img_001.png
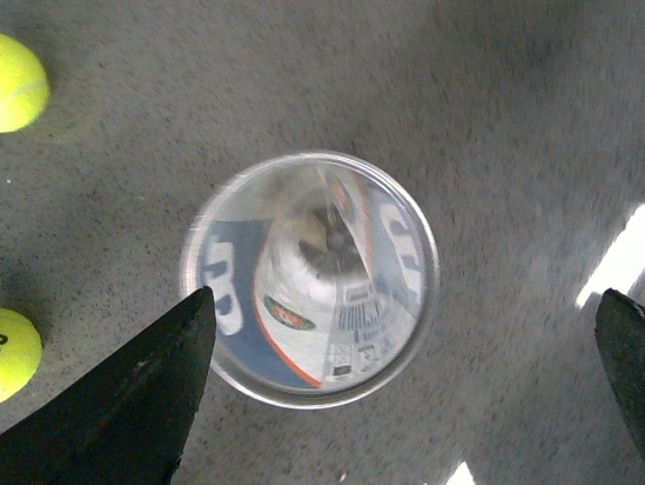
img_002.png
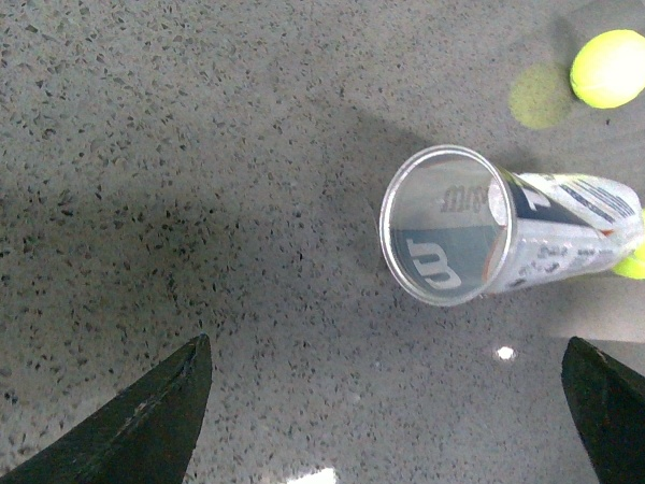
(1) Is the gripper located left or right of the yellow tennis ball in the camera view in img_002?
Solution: left
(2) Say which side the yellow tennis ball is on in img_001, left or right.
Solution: left
